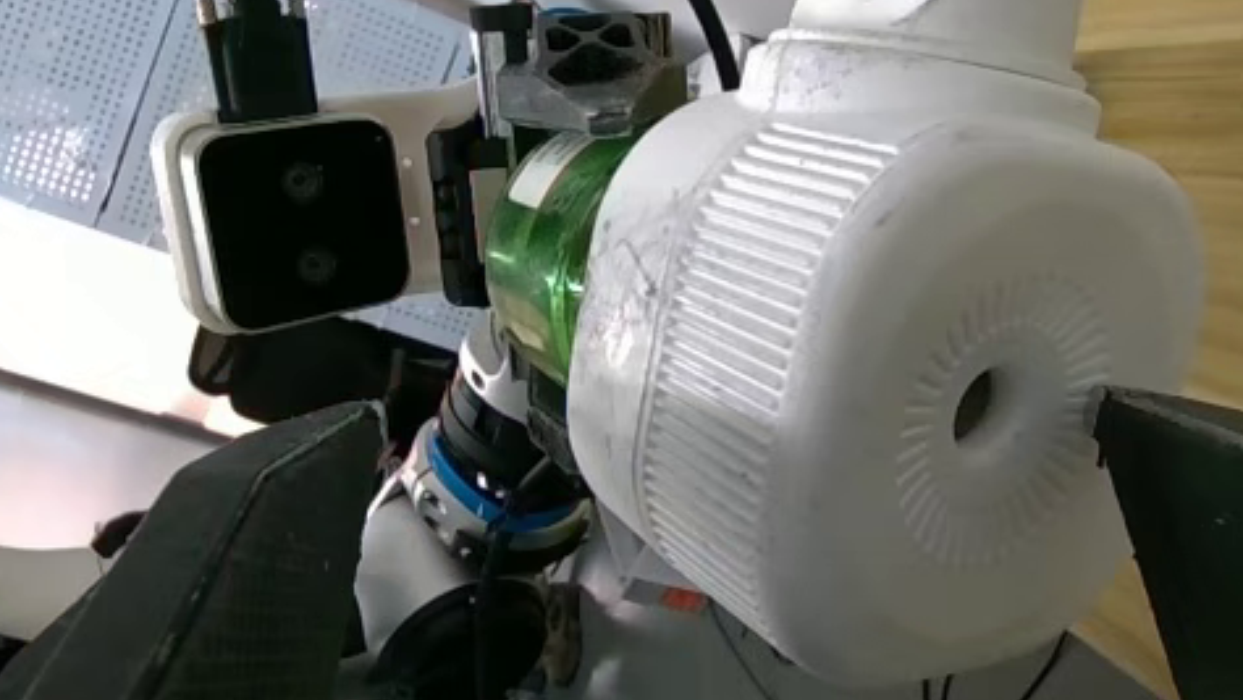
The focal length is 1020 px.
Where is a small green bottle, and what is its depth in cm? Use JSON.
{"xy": [538, 203], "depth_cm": 17.7}
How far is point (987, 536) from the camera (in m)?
0.105
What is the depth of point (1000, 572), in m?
0.107
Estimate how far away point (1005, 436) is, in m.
0.104
